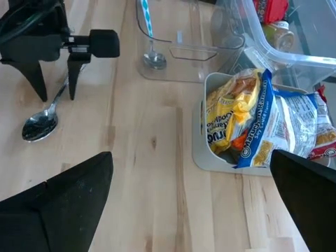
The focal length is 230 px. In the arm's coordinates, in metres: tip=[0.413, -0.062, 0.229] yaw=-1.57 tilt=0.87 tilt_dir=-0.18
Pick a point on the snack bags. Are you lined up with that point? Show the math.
Snack bags: at (269, 123)
Going straight down, the gripper lands at: (147, 217)
Gap right in the picture: about 0.138 m
Gap up in the picture: about 0.103 m
Picture right, in the arm's axes = (cos(yaw), sin(yaw)) = (cos(-1.57), sin(-1.57)) = (0.001, -1.000)
Picture up, in the arm's axes = (-sin(yaw), cos(yaw)) = (1.000, 0.001)
Move = gap right * picture right + gap up * picture up = 0.138 * (0.001, -1.000) + 0.103 * (1.000, 0.001) = (0.103, -0.138) m
New position = tip + move = (0.413, -0.062) + (0.103, -0.138) = (0.516, -0.200) m
Length of the move = sqrt(0.103^2 + (-0.138)^2) = 0.172 m
Lined up (within 0.02 m)? 0.172 >= 0.02, so no
